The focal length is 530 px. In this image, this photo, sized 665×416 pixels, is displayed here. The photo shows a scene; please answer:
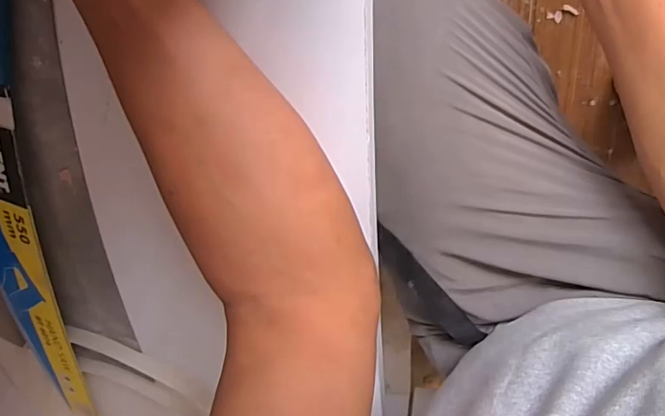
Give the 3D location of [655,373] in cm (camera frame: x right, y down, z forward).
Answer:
(16.9, 9.5, 23.8)

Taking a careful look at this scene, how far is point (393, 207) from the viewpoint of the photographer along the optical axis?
0.457 meters

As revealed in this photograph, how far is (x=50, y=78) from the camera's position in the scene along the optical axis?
1.170 ft

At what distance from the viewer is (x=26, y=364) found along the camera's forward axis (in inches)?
24.35

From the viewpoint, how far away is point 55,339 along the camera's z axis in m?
0.512

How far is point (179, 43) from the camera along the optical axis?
263mm

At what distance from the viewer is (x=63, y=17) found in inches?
13.06

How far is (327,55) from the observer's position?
0.979 feet

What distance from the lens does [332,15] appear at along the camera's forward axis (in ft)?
0.937

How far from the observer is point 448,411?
0.996 ft
